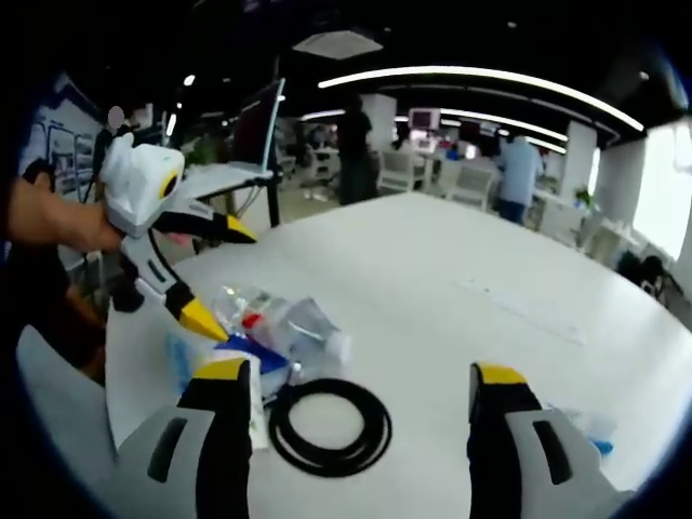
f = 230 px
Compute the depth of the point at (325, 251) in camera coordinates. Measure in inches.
I'd say 18.7 in.
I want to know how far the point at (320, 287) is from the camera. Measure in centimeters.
36.7 cm, roughly.
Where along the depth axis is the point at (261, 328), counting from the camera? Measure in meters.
It's about 0.211 m away.
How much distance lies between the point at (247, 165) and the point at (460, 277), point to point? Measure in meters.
Just about 0.600 m.
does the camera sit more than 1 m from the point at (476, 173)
yes
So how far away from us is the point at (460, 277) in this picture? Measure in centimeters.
Its depth is about 40.5 cm.
